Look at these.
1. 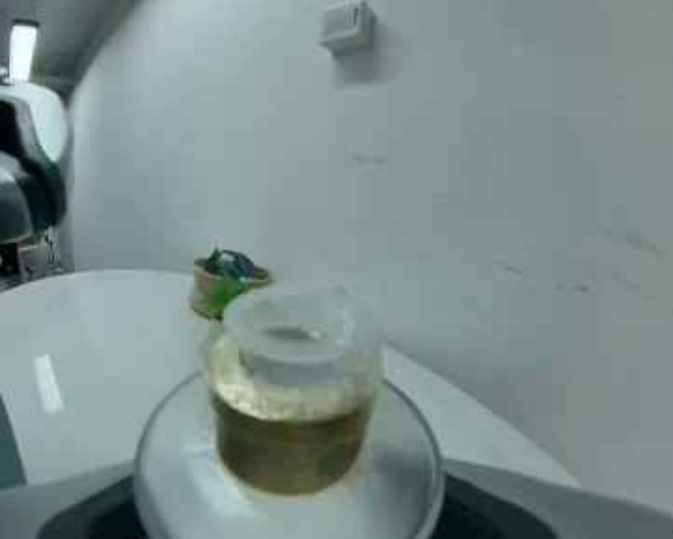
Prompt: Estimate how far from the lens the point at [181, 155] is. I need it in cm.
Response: 86.6

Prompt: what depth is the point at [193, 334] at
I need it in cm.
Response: 42.0

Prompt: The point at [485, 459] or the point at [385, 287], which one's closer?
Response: point at [485, 459]

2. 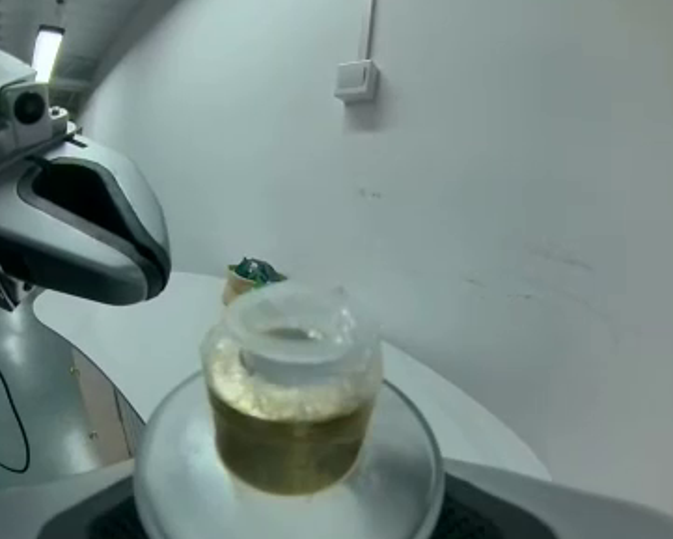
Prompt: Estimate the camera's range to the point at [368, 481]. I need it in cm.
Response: 7.1

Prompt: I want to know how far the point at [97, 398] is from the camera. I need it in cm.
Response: 49.2

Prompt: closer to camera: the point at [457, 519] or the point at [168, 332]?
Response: point at [457, 519]

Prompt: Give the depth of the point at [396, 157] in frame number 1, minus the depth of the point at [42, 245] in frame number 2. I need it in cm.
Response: 42.6

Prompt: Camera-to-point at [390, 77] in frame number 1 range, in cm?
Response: 48.7

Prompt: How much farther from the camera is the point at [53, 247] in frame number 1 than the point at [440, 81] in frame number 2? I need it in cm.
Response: 197.5

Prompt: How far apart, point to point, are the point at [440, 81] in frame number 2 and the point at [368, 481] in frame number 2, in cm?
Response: 73.2

